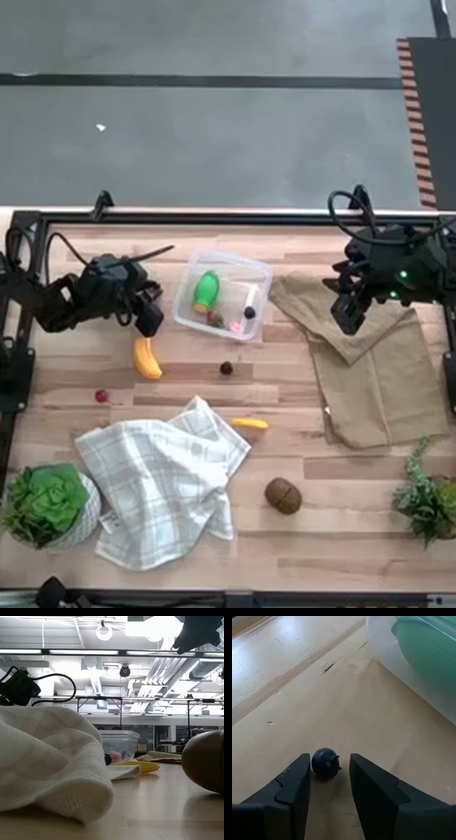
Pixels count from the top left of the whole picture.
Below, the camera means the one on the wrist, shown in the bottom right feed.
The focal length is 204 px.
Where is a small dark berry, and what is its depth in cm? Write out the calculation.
Location: (326, 763)
Edge pixels: (315, 752), (336, 774)
Apparent size = √((336 - 315)² + (774 - 752)²) = 30 px
Actual size ≈ 1.6 cm
Depth = focal length × actual size / apparent size = 204 × 1.6 / 30 = 10.9 cm
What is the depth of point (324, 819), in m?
0.100
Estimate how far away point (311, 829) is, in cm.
9.8
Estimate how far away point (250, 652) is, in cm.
16.3
